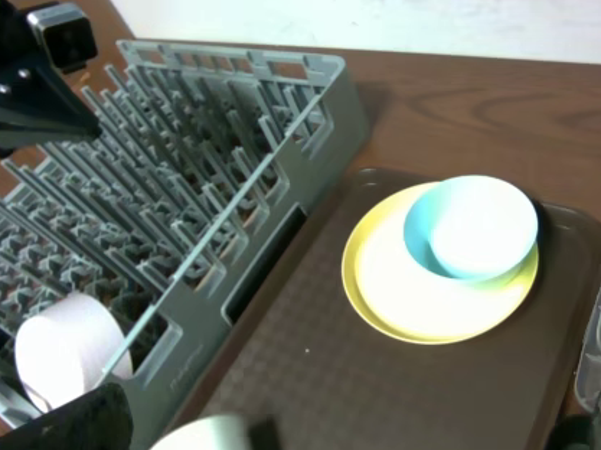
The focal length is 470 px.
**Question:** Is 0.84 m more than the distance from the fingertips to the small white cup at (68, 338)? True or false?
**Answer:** true

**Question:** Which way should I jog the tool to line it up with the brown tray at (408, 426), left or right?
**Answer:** Compared with the jaws, the brown tray at (408, 426) is off to the right.

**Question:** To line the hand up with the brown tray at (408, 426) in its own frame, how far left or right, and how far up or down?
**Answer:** In the tool frame, pointing the fingers straight at the brown tray at (408, 426) calls for a shift of 4.3 cm to the right and 21.4 cm down.

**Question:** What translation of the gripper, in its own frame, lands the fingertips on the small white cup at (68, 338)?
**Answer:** The TCP reaches the small white cup at (68, 338) after a tool-frame translation of 24.6 cm to the left, 15.7 cm down and 25.8 cm forward.

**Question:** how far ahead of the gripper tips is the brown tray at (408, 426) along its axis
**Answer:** For the fingertips to be even with the brown tray at (408, 426), the arm must advance 21.8 cm.

